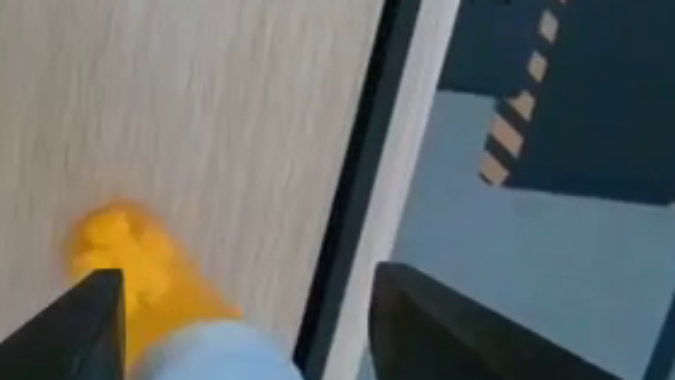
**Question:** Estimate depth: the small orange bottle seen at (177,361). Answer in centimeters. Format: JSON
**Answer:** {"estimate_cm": 10.1}

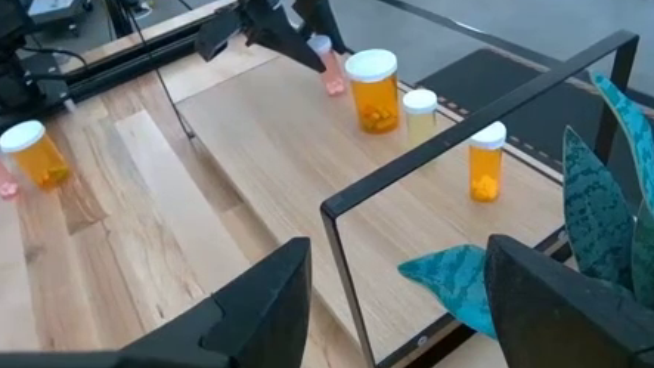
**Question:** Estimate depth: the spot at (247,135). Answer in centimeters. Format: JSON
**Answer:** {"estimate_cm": 48.7}

